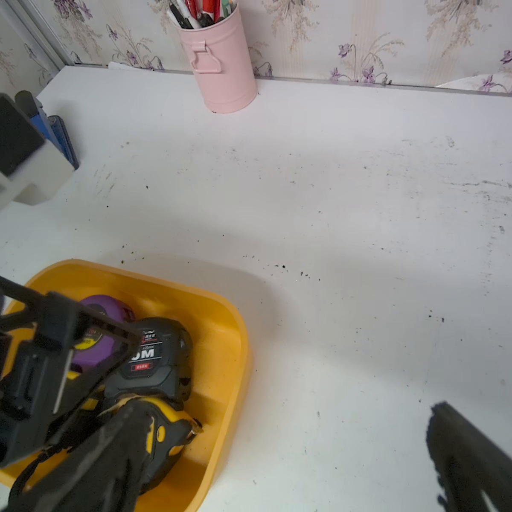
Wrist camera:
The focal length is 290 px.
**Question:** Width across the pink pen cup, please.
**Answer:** roughly 8.5 cm

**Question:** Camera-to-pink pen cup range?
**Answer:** roughly 38.9 cm

